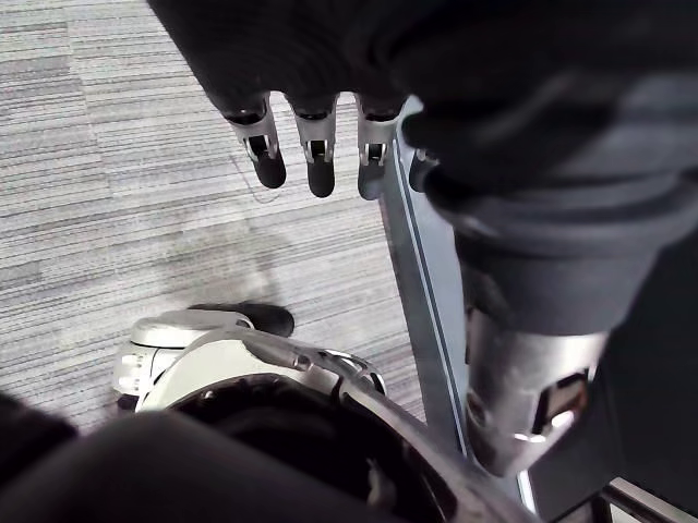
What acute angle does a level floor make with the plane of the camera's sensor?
15 degrees
